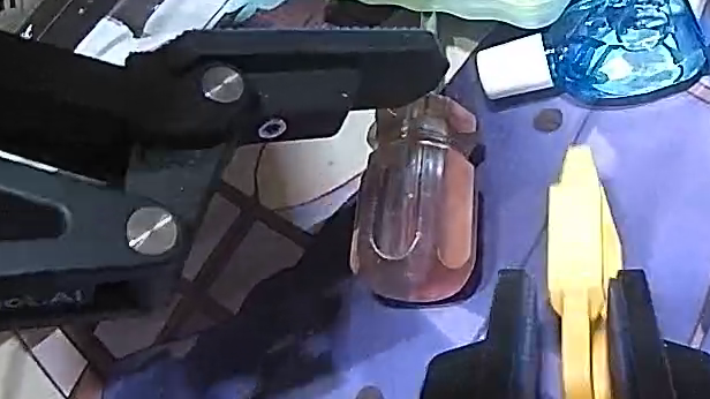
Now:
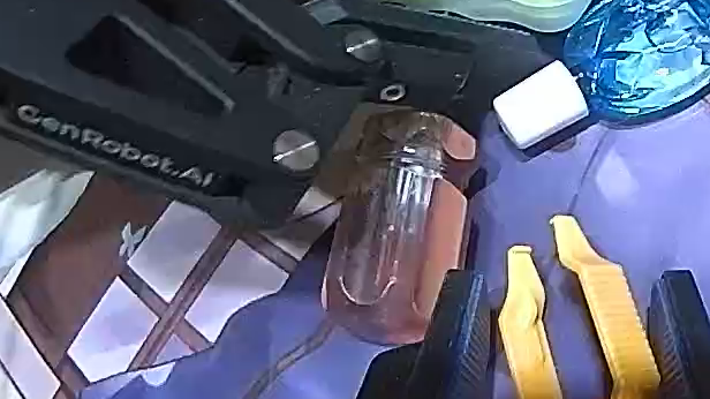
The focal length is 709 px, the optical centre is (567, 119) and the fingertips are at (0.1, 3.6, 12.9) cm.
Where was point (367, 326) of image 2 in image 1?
[392, 284]
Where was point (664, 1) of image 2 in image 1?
[635, 1]
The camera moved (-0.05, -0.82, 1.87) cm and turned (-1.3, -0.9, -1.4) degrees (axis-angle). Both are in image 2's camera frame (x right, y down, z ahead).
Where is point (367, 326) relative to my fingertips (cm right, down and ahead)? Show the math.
Same point in image 1: (392, 284)
Lens distortion: large, but it mostly cancels out here
Corrected for the turn = (392, 284) rotated by (1.3, 0.9, 1.4) degrees = (401, 262)
Parallax in y = 262 - 326 = -64 px
Pixels from centre = 262 - 119 = 143 px
Depth = (focal length × move down - pixels from centre × move ahead) / parallax = (709 × (-0.82) - 143 × 1.87) / (-64) = (-581.38 - 267.41) / (-64) = -848.79 / (-64) = 13.3 cm
Right of the camera ≈ -4.0 cm
Down from the camera ≈ 4.1 cm
Offset = (right, down, depth) - fingertips = (-4.0, 4.1, 13.3) - (0.1, 3.6, 12.9) = (-4.1, 0.5, 0.4) cm
Would the fingertips close on that exact spot? maybe
